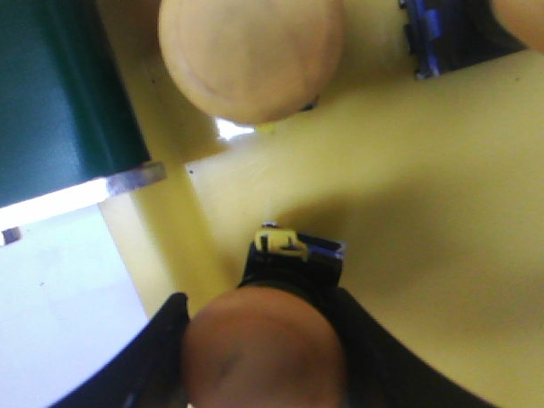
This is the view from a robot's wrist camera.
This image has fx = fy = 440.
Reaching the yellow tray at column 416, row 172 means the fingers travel 5.9cm right, 2.3cm up and 6.7cm forward.
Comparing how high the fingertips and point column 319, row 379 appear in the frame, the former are higher.
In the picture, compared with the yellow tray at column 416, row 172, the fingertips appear lower.
